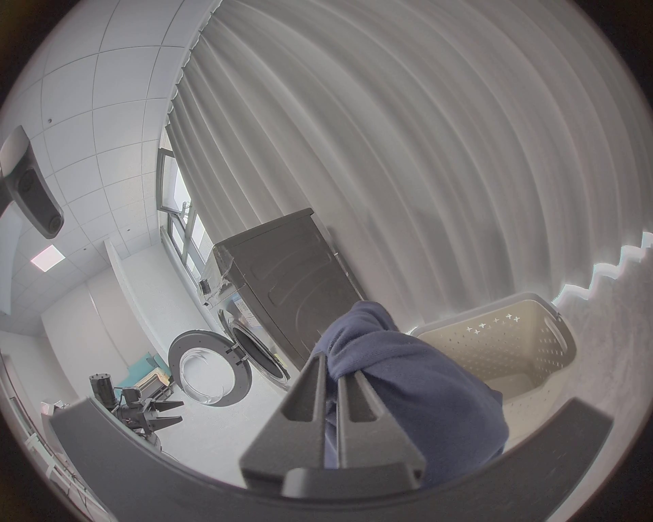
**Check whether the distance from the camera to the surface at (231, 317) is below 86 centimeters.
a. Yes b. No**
a. Yes

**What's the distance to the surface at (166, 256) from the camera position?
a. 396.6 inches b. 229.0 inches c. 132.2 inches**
c. 132.2 inches

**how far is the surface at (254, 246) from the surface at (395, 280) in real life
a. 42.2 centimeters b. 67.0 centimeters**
b. 67.0 centimeters

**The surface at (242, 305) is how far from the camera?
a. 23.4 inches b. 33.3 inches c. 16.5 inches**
c. 16.5 inches

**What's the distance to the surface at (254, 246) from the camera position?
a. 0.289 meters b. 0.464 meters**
b. 0.464 meters

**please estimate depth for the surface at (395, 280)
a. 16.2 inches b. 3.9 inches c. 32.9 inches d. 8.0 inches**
c. 32.9 inches

